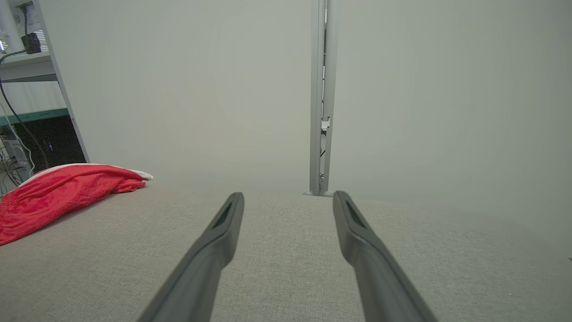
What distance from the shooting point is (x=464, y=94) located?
57.2 cm

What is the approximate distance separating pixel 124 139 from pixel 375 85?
91.6cm

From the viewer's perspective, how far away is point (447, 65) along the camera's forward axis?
0.559m

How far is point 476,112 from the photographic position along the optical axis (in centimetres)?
57.8

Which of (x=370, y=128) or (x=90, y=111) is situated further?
(x=90, y=111)

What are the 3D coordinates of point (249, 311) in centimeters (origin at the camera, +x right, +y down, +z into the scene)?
(-3.5, 15.2, 22.0)

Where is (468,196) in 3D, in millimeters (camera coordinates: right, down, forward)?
(560, 108, 655)

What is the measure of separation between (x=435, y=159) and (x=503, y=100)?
0.221 m

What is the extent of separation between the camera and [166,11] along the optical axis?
65.5 cm

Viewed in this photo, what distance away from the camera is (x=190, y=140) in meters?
0.784

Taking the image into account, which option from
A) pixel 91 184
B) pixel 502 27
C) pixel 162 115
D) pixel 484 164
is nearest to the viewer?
pixel 91 184

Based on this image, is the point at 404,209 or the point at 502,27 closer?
the point at 404,209

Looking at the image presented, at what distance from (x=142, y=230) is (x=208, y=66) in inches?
20.91

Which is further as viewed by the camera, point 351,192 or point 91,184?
point 351,192

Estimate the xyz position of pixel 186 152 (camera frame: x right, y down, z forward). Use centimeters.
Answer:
(-35.8, -3.0, 80.3)

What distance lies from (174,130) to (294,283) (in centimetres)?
71.5

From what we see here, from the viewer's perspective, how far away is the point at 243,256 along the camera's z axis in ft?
0.952

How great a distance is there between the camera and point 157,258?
0.289m

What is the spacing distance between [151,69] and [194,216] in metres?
0.600

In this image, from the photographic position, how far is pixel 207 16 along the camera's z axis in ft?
2.093

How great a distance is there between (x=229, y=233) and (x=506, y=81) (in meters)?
0.784

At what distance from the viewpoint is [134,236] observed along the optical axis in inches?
13.09

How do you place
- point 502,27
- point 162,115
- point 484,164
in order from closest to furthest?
1. point 502,27
2. point 484,164
3. point 162,115
